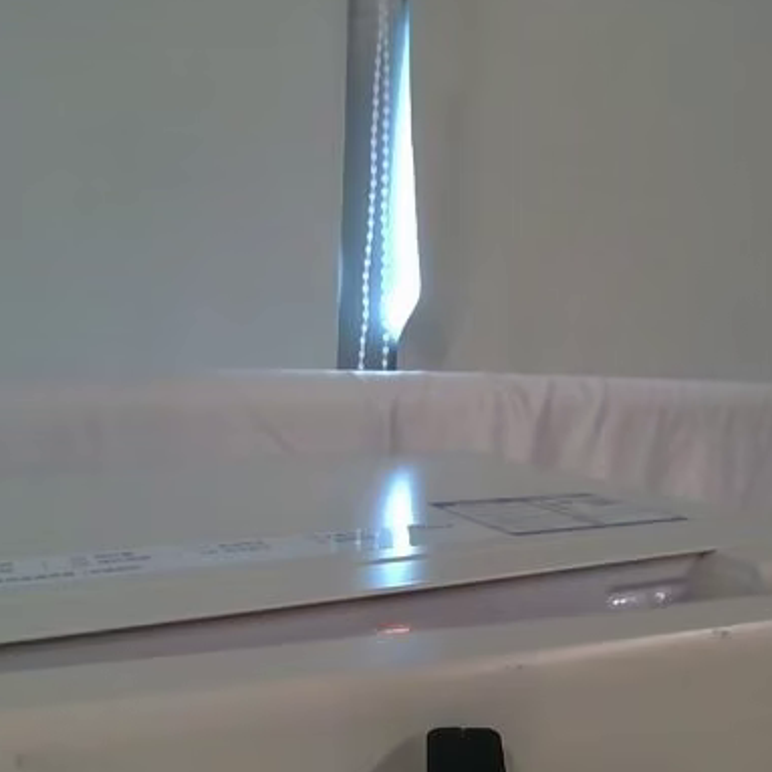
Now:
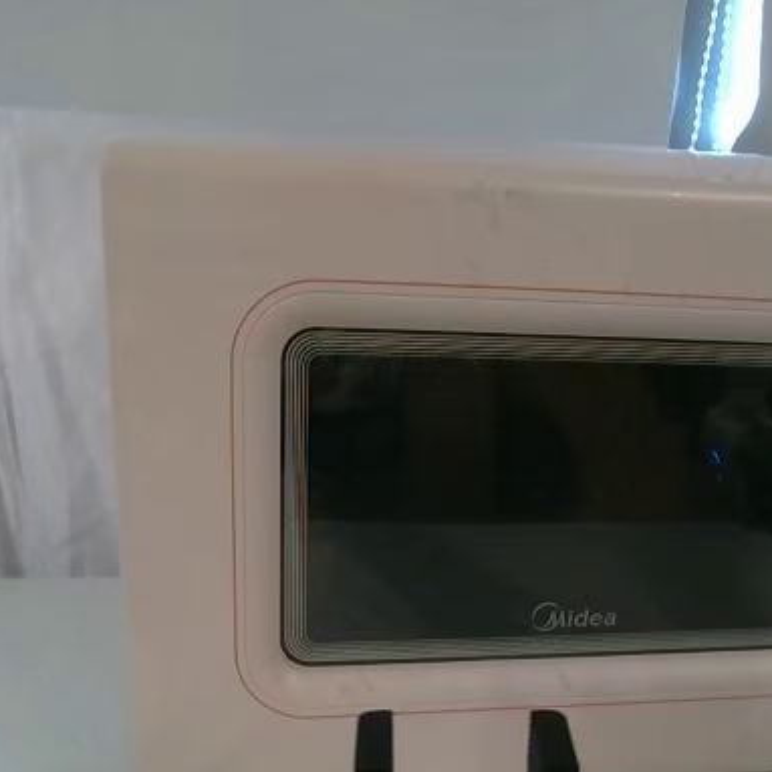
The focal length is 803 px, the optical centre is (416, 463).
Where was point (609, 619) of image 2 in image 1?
out of view
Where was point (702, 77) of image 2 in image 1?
[365, 268]
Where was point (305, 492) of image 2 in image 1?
out of view
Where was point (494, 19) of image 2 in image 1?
[137, 205]
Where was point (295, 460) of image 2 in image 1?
out of view
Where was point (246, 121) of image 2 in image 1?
out of view
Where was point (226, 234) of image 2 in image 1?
out of view
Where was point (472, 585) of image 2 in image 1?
out of view
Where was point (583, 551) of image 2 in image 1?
out of view
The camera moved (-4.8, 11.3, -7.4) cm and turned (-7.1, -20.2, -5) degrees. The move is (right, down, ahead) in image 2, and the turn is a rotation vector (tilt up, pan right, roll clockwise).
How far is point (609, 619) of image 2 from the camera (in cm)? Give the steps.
Match in image 1: out of view, so can't triangulate
Depth by eye ≈ 31.8 cm
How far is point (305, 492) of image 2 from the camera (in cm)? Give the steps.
Match in image 1: out of view, so can't triangulate
Depth by eye ≈ 28.1 cm
